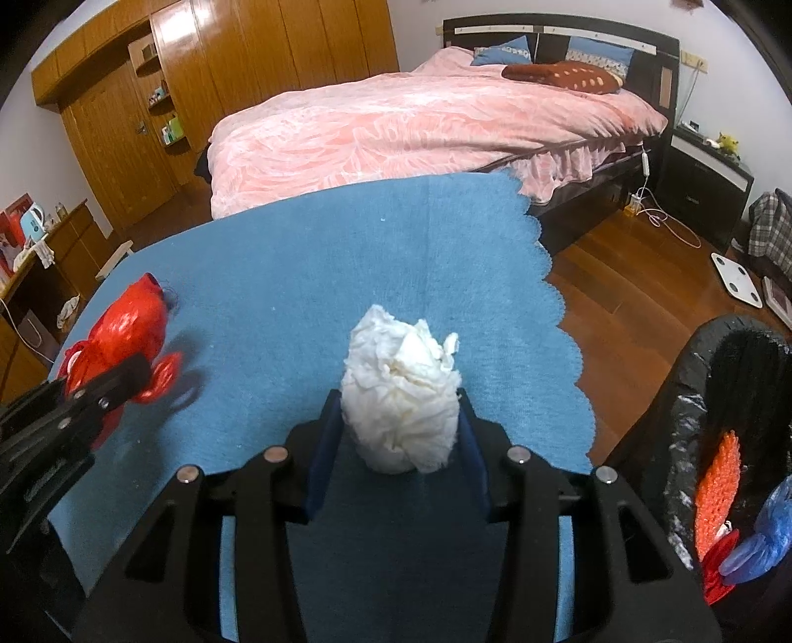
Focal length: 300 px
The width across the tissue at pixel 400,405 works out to 4.3 centimeters.
